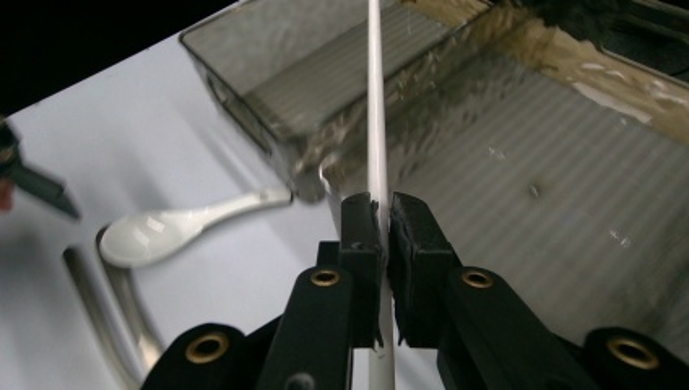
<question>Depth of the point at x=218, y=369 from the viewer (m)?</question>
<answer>about 0.052 m</answer>
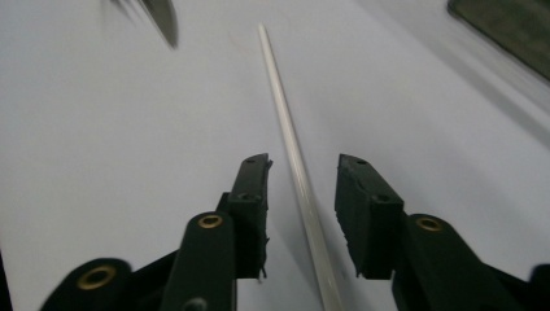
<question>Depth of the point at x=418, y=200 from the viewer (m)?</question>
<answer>about 0.125 m</answer>
